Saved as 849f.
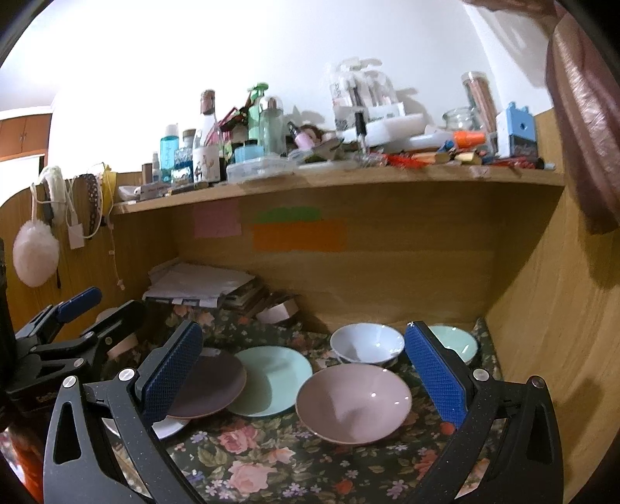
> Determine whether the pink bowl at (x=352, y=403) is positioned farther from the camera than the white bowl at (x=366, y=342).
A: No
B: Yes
A: No
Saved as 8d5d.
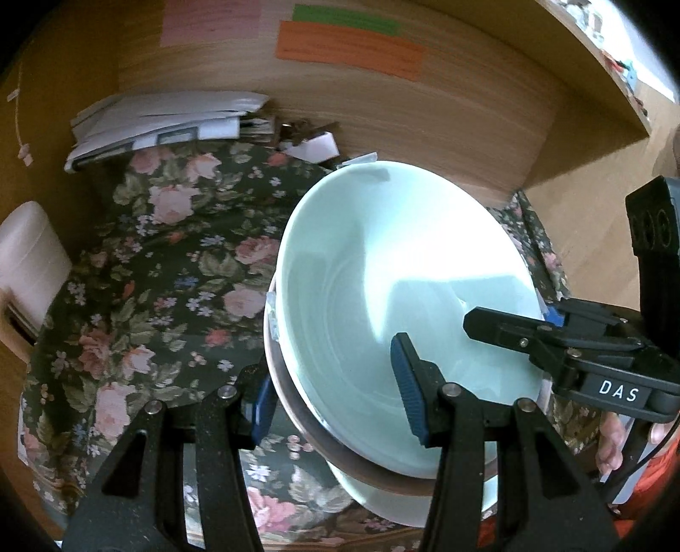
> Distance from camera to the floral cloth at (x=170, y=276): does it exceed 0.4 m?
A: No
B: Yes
A: No
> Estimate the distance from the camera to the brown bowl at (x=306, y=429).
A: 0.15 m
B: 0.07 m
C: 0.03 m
B: 0.07 m
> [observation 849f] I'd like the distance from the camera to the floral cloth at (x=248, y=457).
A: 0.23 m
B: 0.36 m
A: 0.23 m
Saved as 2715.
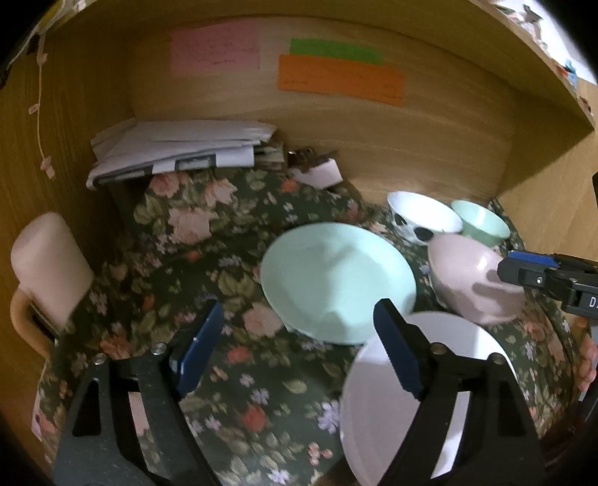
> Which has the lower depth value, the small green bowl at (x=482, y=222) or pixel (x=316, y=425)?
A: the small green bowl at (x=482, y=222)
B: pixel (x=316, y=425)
B: pixel (x=316, y=425)
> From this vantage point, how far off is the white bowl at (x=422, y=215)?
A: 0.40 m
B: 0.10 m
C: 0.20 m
A: 0.40 m
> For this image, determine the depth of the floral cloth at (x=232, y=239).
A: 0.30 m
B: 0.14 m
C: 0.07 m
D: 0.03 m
A: 0.30 m
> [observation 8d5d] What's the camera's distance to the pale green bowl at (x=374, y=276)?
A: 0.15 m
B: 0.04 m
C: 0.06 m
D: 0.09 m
A: 0.15 m
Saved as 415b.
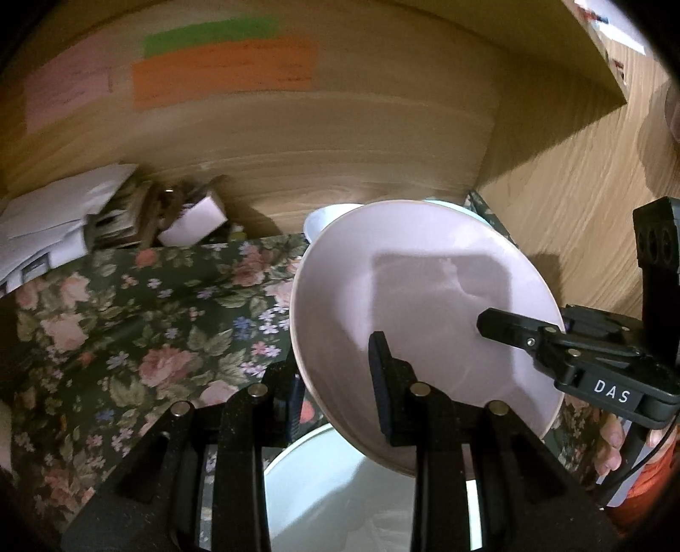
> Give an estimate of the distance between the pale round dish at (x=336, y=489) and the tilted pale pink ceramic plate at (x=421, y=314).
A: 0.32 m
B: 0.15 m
B: 0.15 m
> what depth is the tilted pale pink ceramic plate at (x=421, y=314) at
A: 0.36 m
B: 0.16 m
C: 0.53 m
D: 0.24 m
B: 0.16 m
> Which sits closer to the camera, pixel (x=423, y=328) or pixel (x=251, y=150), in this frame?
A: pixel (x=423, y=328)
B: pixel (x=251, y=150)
A: pixel (x=423, y=328)
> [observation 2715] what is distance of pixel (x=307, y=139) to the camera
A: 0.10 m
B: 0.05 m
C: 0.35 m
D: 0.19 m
C: 0.35 m
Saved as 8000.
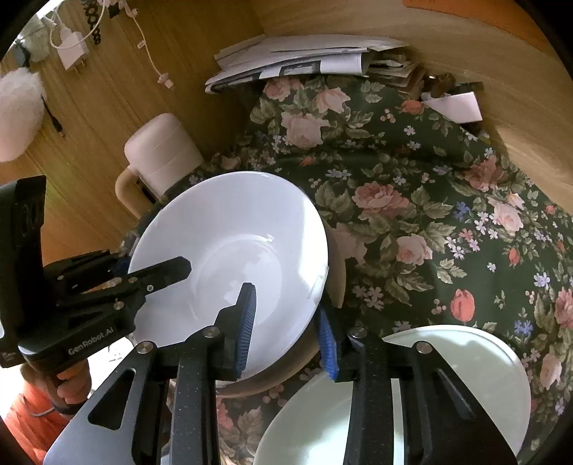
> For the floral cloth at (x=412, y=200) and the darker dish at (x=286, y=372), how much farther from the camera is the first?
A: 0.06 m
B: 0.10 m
B: 0.10 m
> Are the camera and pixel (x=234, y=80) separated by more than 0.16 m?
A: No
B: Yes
B: Yes
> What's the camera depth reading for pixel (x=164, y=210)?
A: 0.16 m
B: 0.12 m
A: 0.16 m
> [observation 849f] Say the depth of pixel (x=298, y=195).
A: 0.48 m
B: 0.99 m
A: 0.48 m
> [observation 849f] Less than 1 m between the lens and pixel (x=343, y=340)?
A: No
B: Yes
B: Yes
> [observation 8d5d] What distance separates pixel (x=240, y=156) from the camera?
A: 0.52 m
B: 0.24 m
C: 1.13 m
B: 0.24 m
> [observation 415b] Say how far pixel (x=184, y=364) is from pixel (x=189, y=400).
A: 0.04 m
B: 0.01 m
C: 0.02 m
A: 0.04 m
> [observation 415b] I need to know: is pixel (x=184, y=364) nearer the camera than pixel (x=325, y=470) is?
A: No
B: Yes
A: No
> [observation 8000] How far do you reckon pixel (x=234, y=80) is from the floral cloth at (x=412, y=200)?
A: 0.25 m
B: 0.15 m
A: 0.25 m
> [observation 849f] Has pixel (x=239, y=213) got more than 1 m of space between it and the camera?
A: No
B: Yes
A: No
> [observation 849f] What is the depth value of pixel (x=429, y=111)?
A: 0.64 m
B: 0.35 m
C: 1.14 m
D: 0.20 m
B: 0.35 m
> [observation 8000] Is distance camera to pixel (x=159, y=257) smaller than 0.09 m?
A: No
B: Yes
A: No
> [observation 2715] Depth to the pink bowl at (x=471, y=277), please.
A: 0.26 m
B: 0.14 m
A: 0.26 m
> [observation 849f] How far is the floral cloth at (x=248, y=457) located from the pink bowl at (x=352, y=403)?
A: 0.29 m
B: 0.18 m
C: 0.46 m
B: 0.18 m
